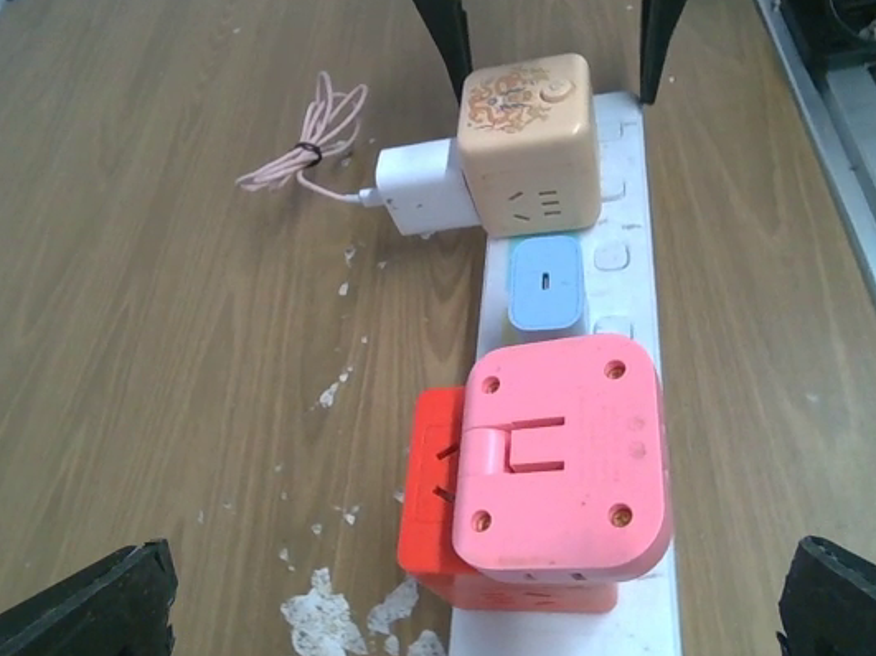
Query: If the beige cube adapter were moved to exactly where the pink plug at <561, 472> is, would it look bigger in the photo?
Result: yes
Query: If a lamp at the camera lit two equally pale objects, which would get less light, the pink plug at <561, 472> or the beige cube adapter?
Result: the beige cube adapter
